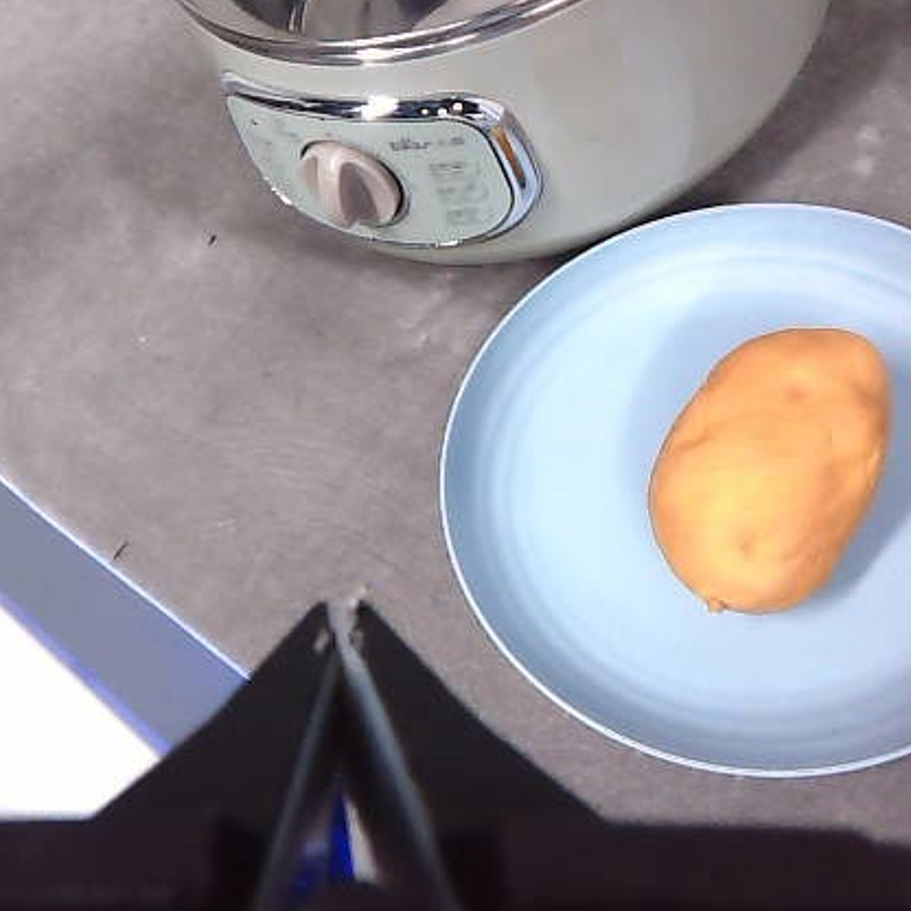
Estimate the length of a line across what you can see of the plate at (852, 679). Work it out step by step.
True size ≈ 19.8 cm
Edges: (732, 206), (732, 771)
Size in pixels = 771 - 206 = 565 px
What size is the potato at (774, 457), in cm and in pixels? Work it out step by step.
True size ≈ 9.1 cm
Edges: (704, 599), (838, 331)
Size in pixels = √((838 - 704)² + (599 - 331)²) = 300 px
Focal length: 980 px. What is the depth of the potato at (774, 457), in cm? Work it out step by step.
Depth = focal length · true size / size in pixels = 980 · 9.1 / 300 = 29.7 cm
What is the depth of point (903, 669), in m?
0.303
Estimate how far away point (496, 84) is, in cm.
31.1
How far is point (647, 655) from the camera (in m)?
0.333
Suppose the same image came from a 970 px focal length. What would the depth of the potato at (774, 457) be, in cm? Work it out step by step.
Depth = focal length · true size / size in pixels = 970 · 9.1 / 300 = 29.4 cm
